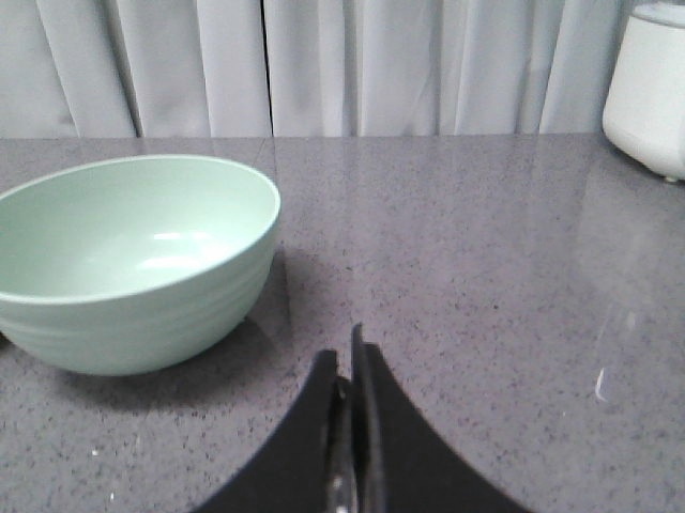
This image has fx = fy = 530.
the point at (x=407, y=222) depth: 53.3 centimeters
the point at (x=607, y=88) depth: 73.1 centimeters
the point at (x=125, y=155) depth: 71.5 centimeters
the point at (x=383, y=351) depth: 36.6 centimeters
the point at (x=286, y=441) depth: 7.7 centimeters
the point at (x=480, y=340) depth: 37.4 centimeters
